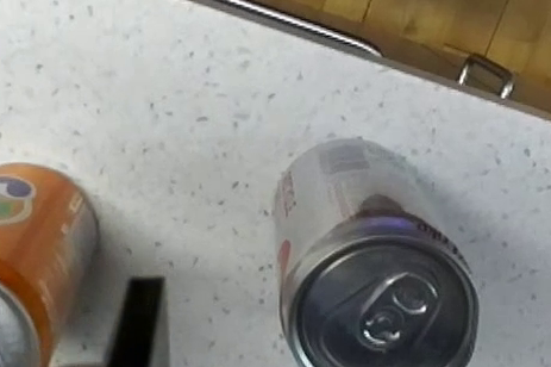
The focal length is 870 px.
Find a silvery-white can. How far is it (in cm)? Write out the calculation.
Pixel: (375, 280)
Opposite edges: (281, 316), (444, 234)
Span in the image = sqrt((444 - 281)^2 + (316 - 234)^2) = 182 px
Real span: about 4.9 cm
Depth = focal length * real span / span in the image = 870 * 4.9 / 182 = 23.4 cm
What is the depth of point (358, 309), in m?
0.237
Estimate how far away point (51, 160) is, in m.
0.335
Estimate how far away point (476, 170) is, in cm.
33.6
